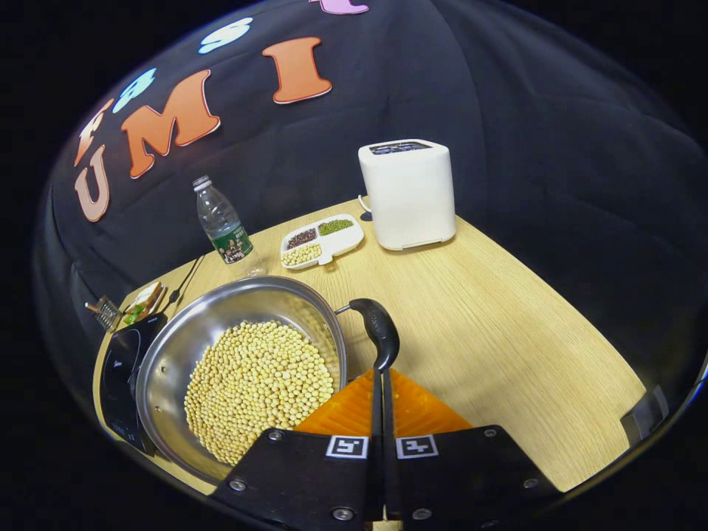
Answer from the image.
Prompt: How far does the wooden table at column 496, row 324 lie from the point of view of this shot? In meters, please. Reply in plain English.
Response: The estimated depth of the wooden table at column 496, row 324 from the camera is 0.209 m.

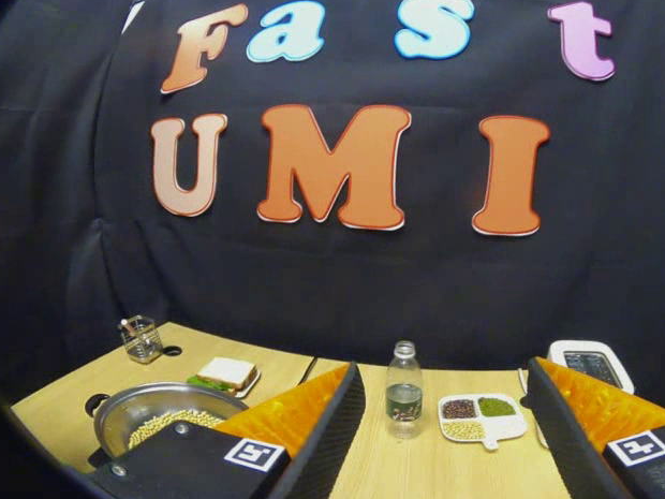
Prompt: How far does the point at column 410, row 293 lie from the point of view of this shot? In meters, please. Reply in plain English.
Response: The estimated depth of the point at column 410, row 293 from the camera is 0.802 m.

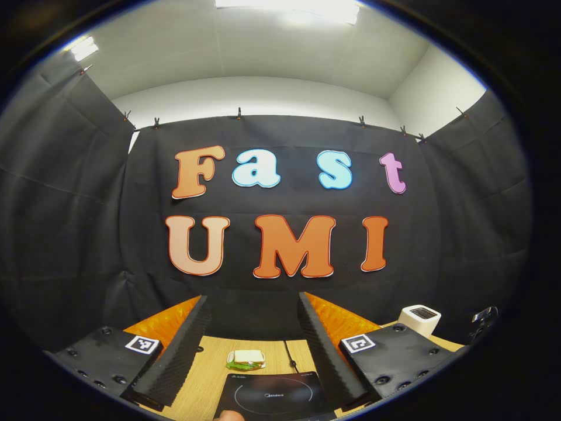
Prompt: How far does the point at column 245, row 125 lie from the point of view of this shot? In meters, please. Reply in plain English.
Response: The estimated depth of the point at column 245, row 125 from the camera is 0.929 m.

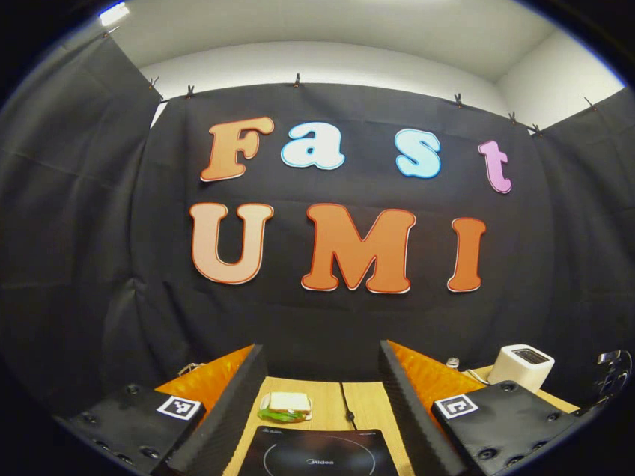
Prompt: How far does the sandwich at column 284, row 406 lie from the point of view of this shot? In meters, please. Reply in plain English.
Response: The estimated depth of the sandwich at column 284, row 406 from the camera is 0.475 m.

